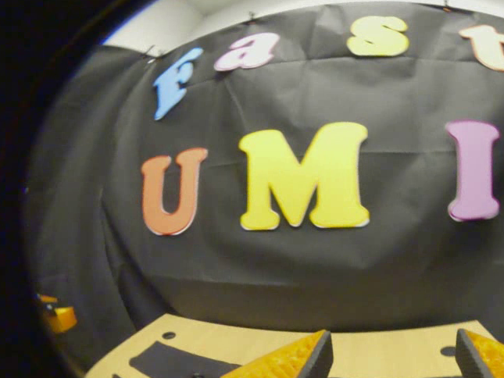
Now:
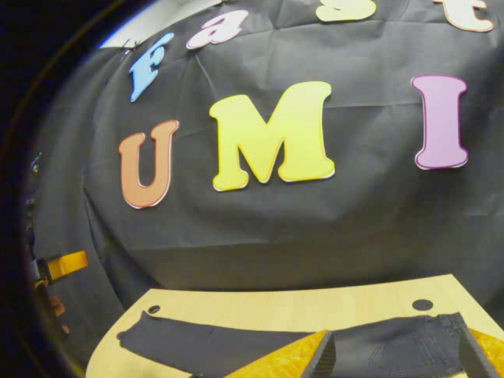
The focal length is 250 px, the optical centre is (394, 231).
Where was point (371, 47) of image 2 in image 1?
[404, 87]
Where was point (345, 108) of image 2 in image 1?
[380, 153]
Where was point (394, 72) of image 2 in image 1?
[428, 116]
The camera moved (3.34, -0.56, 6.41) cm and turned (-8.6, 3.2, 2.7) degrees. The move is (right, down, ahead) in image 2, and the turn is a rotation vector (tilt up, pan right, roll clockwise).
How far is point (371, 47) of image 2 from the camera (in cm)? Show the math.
Match in image 1: (404, 87)
Lens distortion: too large to triangulate
Depth by eye ≈ 50.4 cm
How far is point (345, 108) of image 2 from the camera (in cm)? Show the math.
Match in image 1: (380, 153)
Lens distortion: too large to triangulate
Depth by eye ≈ 55.3 cm
